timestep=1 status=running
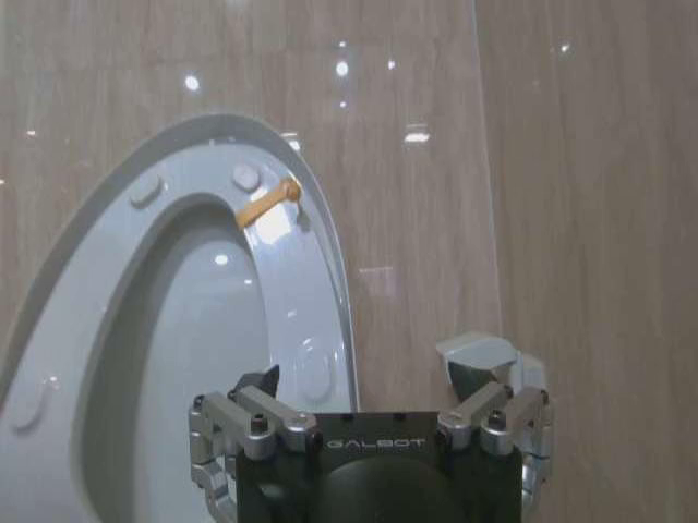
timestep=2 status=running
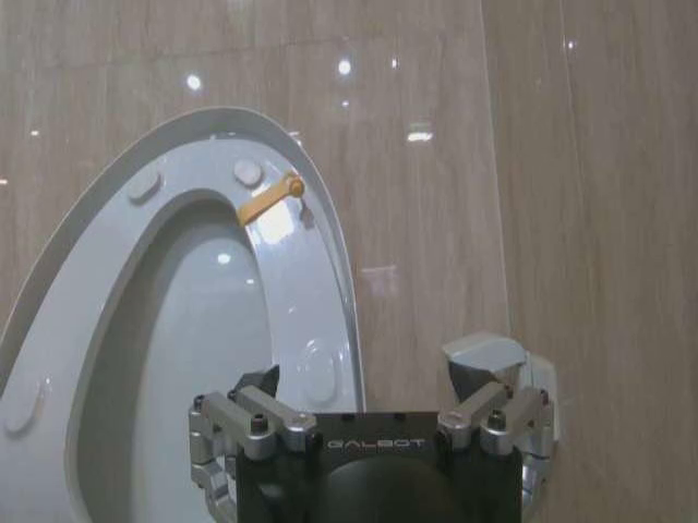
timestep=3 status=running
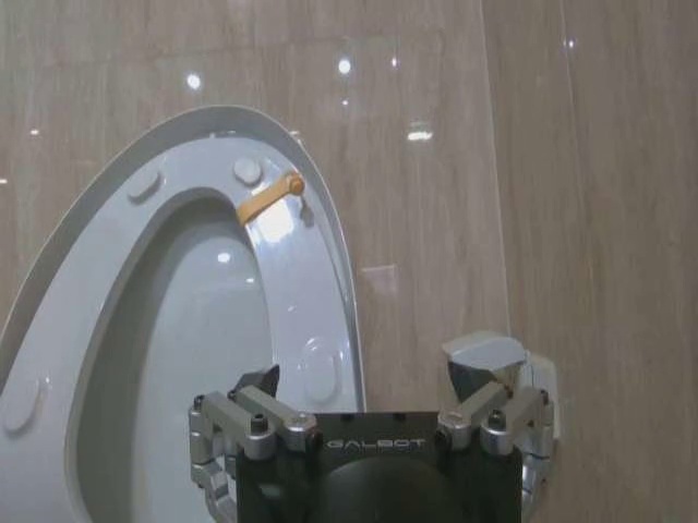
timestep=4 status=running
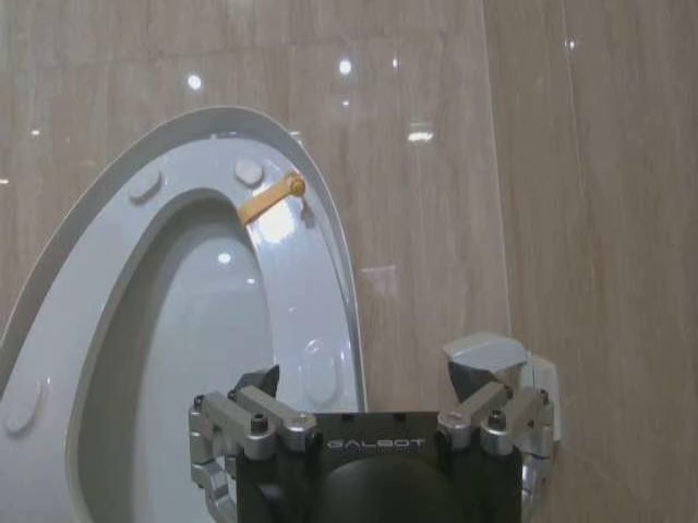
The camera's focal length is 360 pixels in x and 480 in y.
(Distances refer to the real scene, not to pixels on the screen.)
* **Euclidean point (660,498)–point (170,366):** 529 millimetres.
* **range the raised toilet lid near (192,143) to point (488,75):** 583 millimetres.
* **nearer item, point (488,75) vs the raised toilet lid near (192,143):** The raised toilet lid near (192,143).
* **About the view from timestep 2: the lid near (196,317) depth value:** 427 millimetres.
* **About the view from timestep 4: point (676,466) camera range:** 329 millimetres.
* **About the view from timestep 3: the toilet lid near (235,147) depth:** 459 millimetres.
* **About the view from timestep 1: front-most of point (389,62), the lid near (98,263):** The lid near (98,263).
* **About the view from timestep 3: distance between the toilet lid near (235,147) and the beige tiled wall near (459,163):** 449 millimetres.
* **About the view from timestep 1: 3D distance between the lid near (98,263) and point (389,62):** 602 millimetres.
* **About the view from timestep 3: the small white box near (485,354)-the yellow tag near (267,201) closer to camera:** The yellow tag.
